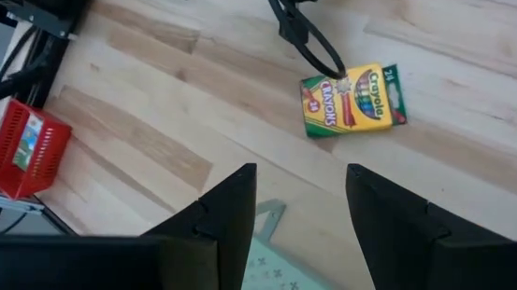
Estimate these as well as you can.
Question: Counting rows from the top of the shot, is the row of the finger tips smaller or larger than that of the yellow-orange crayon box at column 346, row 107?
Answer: larger

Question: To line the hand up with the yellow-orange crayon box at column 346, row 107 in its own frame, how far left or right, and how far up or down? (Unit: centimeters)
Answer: right: 7.3 cm / down: 5.0 cm

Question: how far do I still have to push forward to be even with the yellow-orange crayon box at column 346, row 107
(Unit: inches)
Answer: 9.3 in

